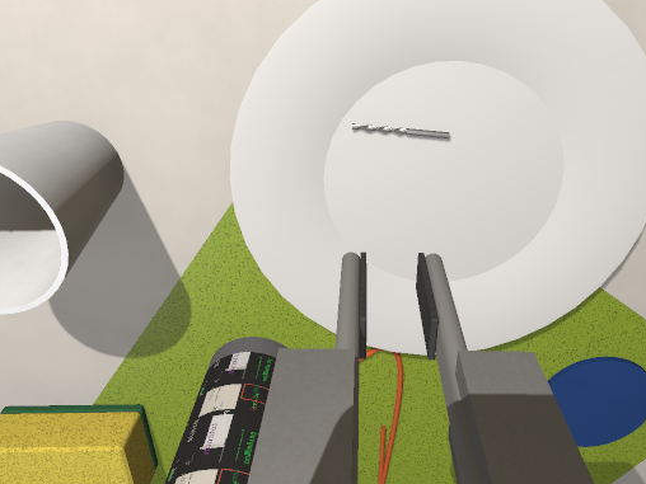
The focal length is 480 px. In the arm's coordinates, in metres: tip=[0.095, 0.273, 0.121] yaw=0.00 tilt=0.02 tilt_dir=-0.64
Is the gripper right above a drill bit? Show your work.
Drill bit: at (405, 131)
Spot straight below the gripper: (374, 132)
Error right in the image ≈ 0.018 m
Error up in the image ≈ 0.001 m
Image right, in the arm's axes = (cos(yaw), sin(yaw)) = (cos(0.00), sin(0.00)) = (1.000, 0.000)
Image up, in the arm's axes = (-sin(yaw), cos(yaw)) = (0.000, 1.000)
Move = error right * image right + error up * image up = 0.018 * (1.000, 0.000) + 0.001 * (0.000, 1.000) = (0.018, 0.001) m
New position = tip + move = (0.095, 0.273) + (0.018, 0.001) = (0.113, 0.274) m
Distance to move = sqrt(0.018^2 + 0.001^2) = 0.018 m
Lined up (within 0.02 m)? 0.018 < 0.02, so yes
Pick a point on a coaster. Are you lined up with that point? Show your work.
Coaster: at (603, 399)
Spot straight below the gripper: (374, 132)
Error right in the image ≈ 0.182 m
Error up in the image ≈ -0.211 m
Image right, in the arm's axes = (cos(yaw), sin(yaw)) = (cos(0.00), sin(0.00)) = (1.000, 0.000)
Image up, in the arm's axes = (-sin(yaw), cos(yaw)) = (0.000, 1.000)
Move = error right * image right + error up * image up = 0.182 * (1.000, 0.000) + (-0.211) * (0.000, 1.000) = (0.182, -0.211) m
New position = tip + move = (0.095, 0.273) + (0.182, -0.211) = (0.277, 0.062) m
Distance to move = sqrt(0.182^2 + (-0.211)^2) = 0.279 m
Lined up (within 0.02 m)? 0.279 >= 0.02, so no
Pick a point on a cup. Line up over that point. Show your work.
Cup: at (14, 224)
Spot straight below the gripper: (374, 132)
Error right in the image ≈ -0.200 m
Error up in the image ≈ -0.049 m
Image right, in the arm's axes = (cos(yaw), sin(yaw)) = (cos(0.00), sin(0.00)) = (1.000, 0.000)
Image up, in the arm's axes = (-sin(yaw), cos(yaw)) = (0.000, 1.000)
Move = error right * image right + error up * image up = -0.200 * (1.000, 0.000) + (-0.049) * (0.000, 1.000) = (-0.200, -0.049) m
New position = tip + move = (0.095, 0.273) + (-0.200, -0.049) = (-0.105, 0.224) m
Distance to move = sqrt((-0.200)^2 + (-0.049)^2) = 0.206 m
Already lined up (within 0.02 m)? 0.206 >= 0.02, so no
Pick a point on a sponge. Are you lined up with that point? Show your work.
Sponge: at (68, 446)
Spot straight below the gripper: (374, 132)
Error right in the image ≈ -0.207 m
Error up in the image ≈ -0.221 m
Image right, in the arm's axes = (cos(yaw), sin(yaw)) = (cos(0.00), sin(0.00)) = (1.000, 0.000)
Image up, in the arm's axes = (-sin(yaw), cos(yaw)) = (0.000, 1.000)
Move = error right * image right + error up * image up = -0.207 * (1.000, 0.000) + (-0.221) * (0.000, 1.000) = (-0.207, -0.221) m
New position = tip + move = (0.095, 0.273) + (-0.207, -0.221) = (-0.112, 0.052) m
Distance to move = sqrt((-0.207)^2 + (-0.221)^2) = 0.303 m
Lined up (within 0.02 m)? 0.303 >= 0.02, so no
